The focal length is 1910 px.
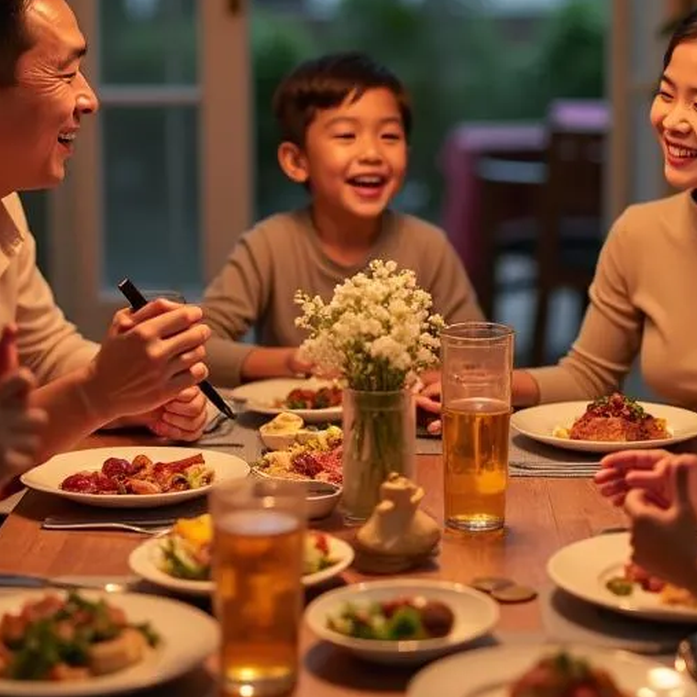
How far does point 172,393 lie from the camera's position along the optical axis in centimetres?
209

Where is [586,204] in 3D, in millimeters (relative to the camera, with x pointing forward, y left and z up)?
(5474, -685, 415)

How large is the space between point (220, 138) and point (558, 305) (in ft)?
9.01

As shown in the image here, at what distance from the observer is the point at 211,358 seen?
9.20ft

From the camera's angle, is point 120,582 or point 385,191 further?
point 385,191

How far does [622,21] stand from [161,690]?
3.49m

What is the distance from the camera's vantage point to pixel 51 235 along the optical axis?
16.1ft

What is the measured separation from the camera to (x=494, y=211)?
19.9ft

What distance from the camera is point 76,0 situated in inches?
186

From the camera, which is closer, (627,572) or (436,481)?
(627,572)

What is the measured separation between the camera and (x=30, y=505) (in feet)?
7.01

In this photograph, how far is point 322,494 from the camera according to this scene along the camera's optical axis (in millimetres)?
2035

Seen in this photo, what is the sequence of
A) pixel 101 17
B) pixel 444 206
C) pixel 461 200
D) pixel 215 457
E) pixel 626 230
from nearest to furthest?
pixel 215 457 → pixel 626 230 → pixel 101 17 → pixel 461 200 → pixel 444 206

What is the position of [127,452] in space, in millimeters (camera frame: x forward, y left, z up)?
(2293, 264, -124)

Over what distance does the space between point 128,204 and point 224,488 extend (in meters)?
3.34

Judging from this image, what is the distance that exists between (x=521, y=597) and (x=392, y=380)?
1.02 feet

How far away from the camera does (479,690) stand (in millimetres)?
1532

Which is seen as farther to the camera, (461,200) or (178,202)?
(461,200)

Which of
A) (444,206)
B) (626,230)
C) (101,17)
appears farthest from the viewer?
(444,206)

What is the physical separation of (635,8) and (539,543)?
309 centimetres

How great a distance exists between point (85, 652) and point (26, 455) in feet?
0.59

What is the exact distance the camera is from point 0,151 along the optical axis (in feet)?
7.77

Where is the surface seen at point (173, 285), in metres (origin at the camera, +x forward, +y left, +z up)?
(4.93, 0.45, 0.16)
